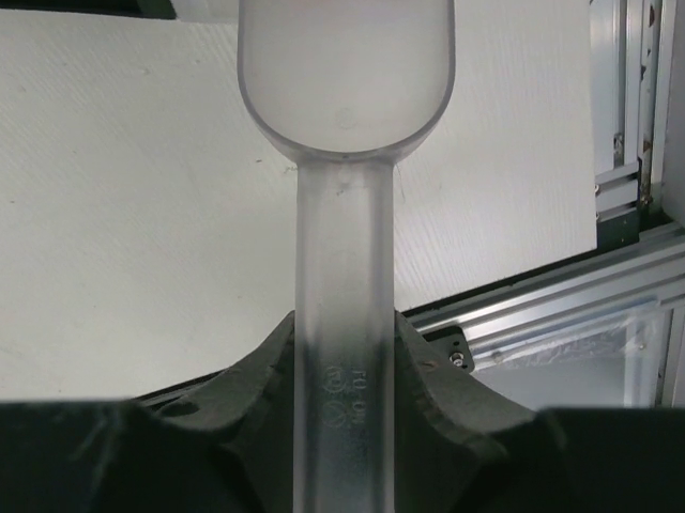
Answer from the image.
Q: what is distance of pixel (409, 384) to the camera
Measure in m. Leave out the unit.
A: 0.088
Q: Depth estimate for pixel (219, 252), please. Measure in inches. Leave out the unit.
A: 14.1
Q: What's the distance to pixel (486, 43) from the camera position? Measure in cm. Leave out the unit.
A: 27.4
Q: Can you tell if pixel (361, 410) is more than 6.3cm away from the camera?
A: yes
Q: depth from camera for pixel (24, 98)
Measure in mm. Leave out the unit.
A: 276
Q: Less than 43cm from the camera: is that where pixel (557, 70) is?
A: yes
